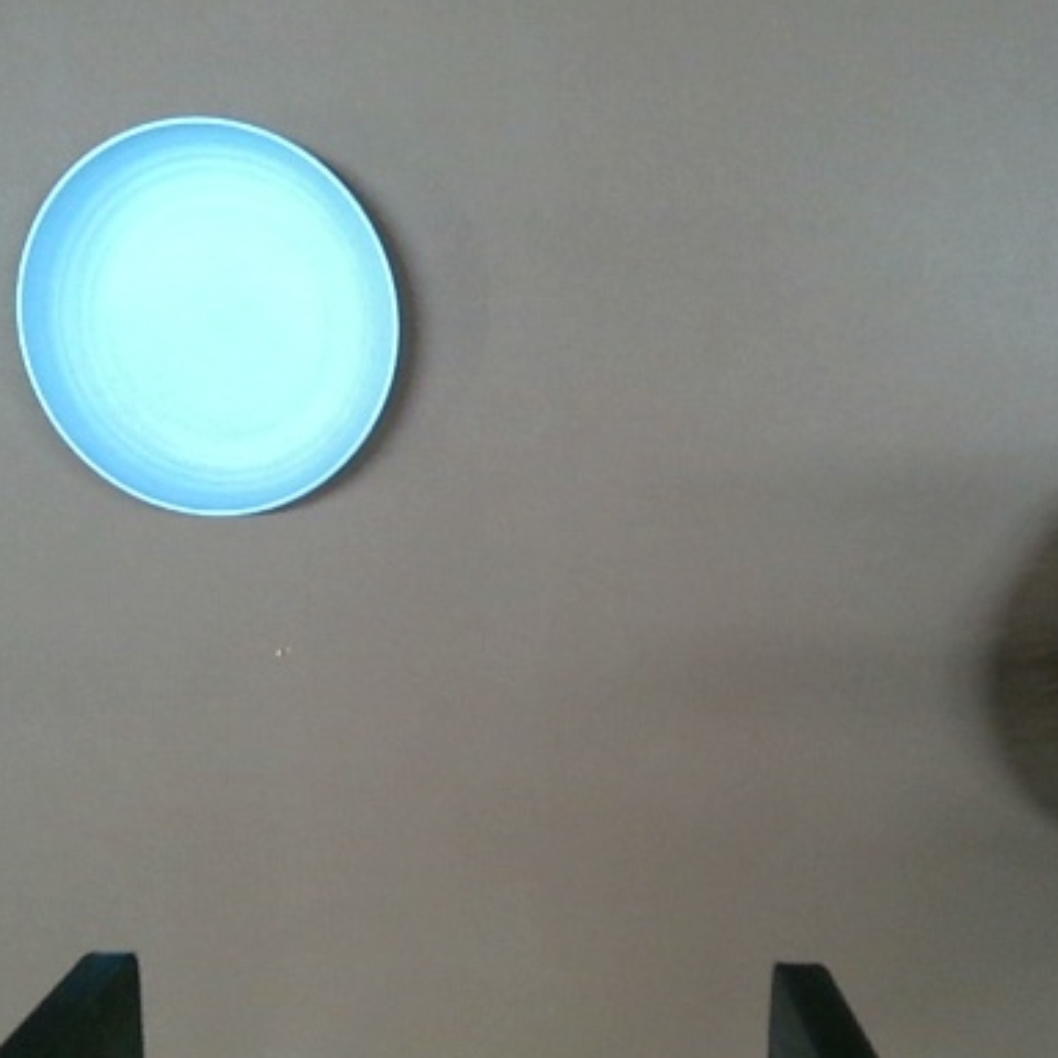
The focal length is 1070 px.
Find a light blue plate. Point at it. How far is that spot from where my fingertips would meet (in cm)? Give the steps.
Where the fingertips would meet: at (457, 1024), depth ≈ 16.4 cm
Light blue plate: at (205, 276), depth ≈ 56.1 cm
Forward = object depth - fingertip depth = 56.1 - 16.4 = 39.7 cm
Right of the fingertips ≈ -15.8 cm
Down from the fingertips ≈ -24.4 cm
Straight-line distance = √(forward² + right² + down²) = √(39.7² + (-15.8)² + (-24.4)²) = 49.2 cm
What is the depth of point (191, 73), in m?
0.544
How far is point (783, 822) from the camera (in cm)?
63.1
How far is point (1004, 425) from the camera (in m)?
0.575
